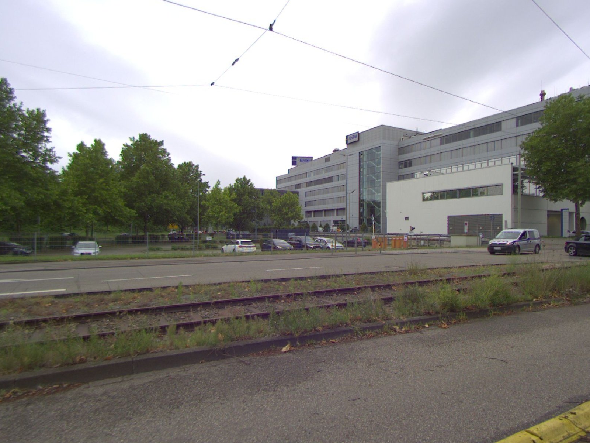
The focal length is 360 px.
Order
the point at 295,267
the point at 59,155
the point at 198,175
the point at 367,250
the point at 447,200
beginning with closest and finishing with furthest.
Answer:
the point at 295,267, the point at 367,250, the point at 59,155, the point at 447,200, the point at 198,175

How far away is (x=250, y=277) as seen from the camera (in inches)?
427

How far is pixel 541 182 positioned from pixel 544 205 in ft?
35.2

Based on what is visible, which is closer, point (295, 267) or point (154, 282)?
point (154, 282)

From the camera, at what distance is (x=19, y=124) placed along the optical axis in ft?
110

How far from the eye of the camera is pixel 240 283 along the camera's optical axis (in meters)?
10.2

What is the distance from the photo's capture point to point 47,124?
117ft

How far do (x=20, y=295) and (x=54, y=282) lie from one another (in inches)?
109

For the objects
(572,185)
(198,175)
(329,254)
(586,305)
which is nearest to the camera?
(586,305)

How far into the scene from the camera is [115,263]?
16444 mm

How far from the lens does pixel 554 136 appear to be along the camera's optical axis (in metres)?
43.6

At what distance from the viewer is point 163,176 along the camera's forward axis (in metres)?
59.9

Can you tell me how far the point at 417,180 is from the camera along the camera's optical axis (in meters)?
62.4

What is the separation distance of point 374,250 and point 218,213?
4197 centimetres

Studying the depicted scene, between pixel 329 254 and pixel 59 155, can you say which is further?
pixel 59 155

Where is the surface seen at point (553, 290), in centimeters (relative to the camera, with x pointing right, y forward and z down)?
(597, 839, 154)

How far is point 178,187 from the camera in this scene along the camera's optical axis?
207ft

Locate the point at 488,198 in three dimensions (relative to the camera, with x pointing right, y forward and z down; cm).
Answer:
(2732, 5133, -316)

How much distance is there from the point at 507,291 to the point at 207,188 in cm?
7262

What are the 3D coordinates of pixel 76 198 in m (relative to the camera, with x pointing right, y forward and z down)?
(-25.73, 42.70, -2.56)

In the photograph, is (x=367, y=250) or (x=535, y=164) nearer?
(x=367, y=250)

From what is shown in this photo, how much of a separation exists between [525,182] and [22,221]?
3781 inches

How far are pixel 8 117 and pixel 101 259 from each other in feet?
84.2
